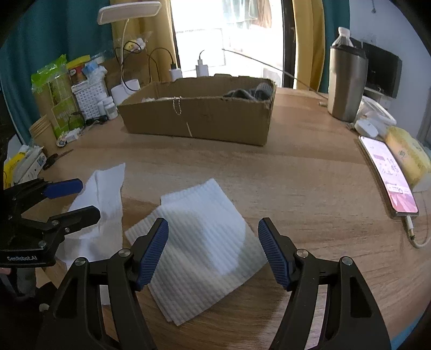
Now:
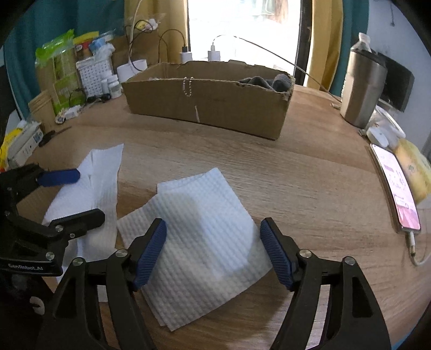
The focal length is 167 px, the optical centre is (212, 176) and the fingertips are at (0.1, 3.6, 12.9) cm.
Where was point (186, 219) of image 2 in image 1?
[186, 225]
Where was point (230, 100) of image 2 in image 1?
[217, 114]
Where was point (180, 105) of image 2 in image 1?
[172, 123]
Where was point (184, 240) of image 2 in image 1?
[185, 244]
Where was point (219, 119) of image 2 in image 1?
[209, 133]
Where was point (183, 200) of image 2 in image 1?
[183, 209]
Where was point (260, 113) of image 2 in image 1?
[246, 123]
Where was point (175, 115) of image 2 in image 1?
[169, 132]
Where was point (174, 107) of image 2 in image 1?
[168, 125]
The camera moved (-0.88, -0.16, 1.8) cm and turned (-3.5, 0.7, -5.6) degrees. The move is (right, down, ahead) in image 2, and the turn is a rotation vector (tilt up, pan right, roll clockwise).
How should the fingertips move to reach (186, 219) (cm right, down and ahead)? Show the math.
Match in image 1: (186, 225)
Lens distortion: small
Corrected for the turn = (186, 225) rotated by (3.5, -0.7, 5.6) degrees = (180, 211)
Parallax in y = 211 - 219 = -8 px, too small to triangulate
Depth ≈ 12.4 cm
Right of the camera = (x - centre x) * depth / focal length = (186 - 212) * 12.4 / 167 = -1.9 cm
Down from the camera = (y - centre y) * depth / focal length = (219 - 176) * 12.4 / 167 = 3.2 cm
From the fingertips = (right, down, depth) - fingertips = (-1.9, 3.2, 12.4) - (0.1, 3.6, 12.9) = (-2.0, -0.4, -0.5) cm
Between the fingers? maybe
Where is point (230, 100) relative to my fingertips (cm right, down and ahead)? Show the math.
Match in image 1: (217, 114)
Lens distortion: small
Corrected for the turn = (217, 114) rotated by (3.5, -0.7, 5.6) degrees = (222, 103)
Parallax in x = 222 - 230 = -8 px, too small to triangulate
Depth ≈ 17.6 cm
Right of the camera ≈ 2.1 cm
Down from the camera ≈ -8.7 cm
From the fingertips = (right, down, depth) - fingertips = (2.1, -8.7, 17.6) - (0.1, 3.6, 12.9) = (2.0, -12.3, 4.7) cm
Between the fingers? no
